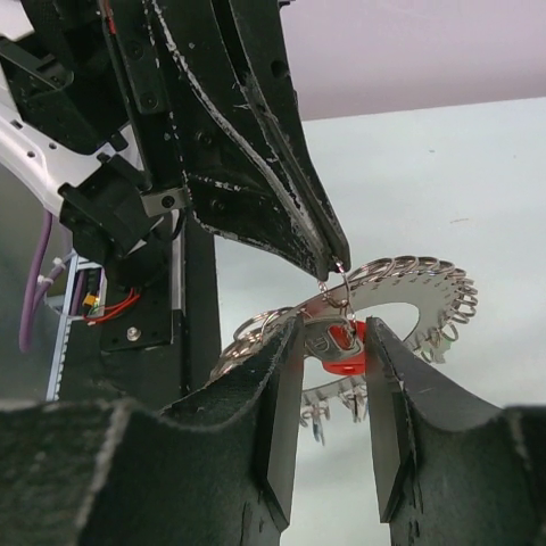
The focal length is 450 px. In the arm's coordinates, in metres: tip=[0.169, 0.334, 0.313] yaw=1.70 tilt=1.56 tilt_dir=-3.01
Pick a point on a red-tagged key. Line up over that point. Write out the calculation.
Red-tagged key: at (344, 341)
Where the gripper would land: (326, 510)
Gap right in the image ≈ 0.005 m
Gap up in the image ≈ 0.013 m
Image right, in the arm's axes = (cos(yaw), sin(yaw)) = (cos(1.70), sin(1.70)) = (-0.129, 0.992)
Image up, in the arm's axes = (-sin(yaw), cos(yaw)) = (-0.992, -0.129)
Move = gap right × image right + gap up × image up = 0.005 × (-0.129, 0.992) + 0.013 × (-0.992, -0.129) = (-0.014, 0.003) m
New position = tip + move = (0.169, 0.334) + (-0.014, 0.003) = (0.155, 0.337) m
Distance to move = √((-0.014)² + 0.003²) = 0.014 m
Already lined up (within 0.02 m)? 0.014 < 0.02, so yes
